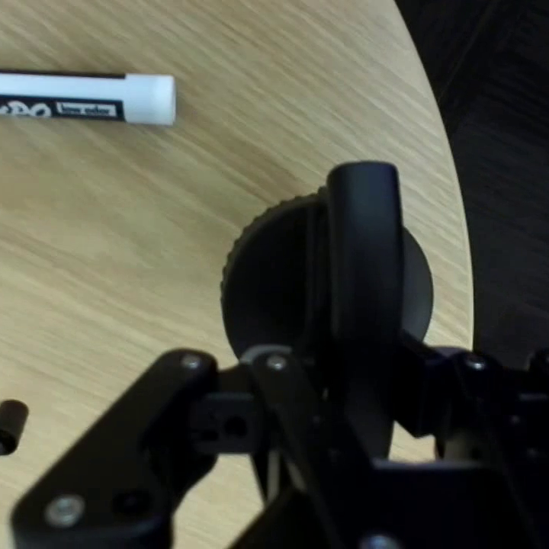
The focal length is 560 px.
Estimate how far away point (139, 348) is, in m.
0.28
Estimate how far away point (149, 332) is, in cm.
27.7
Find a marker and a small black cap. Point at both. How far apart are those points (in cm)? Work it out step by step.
Marker: at (42, 94), depth ≈ 20.6 cm
Small black cap: at (5, 428), depth ≈ 27.4 cm
Gap in the image plane ≈ 14.7 cm
Depth gap = 27.4 − 20.6 = 6.8 cm
Total distance = √(gap in the image plane² + depth gap²) = √(14.7² + 6.8²) = 16.2 cm
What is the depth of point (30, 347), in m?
0.28
